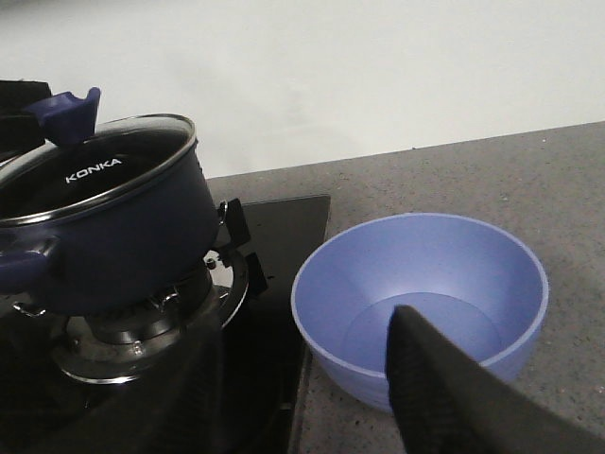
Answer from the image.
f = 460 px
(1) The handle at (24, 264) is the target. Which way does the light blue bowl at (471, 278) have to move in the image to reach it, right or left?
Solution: Left
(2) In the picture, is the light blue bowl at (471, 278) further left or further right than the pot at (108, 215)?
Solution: Right
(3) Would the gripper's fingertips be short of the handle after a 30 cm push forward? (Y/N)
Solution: N
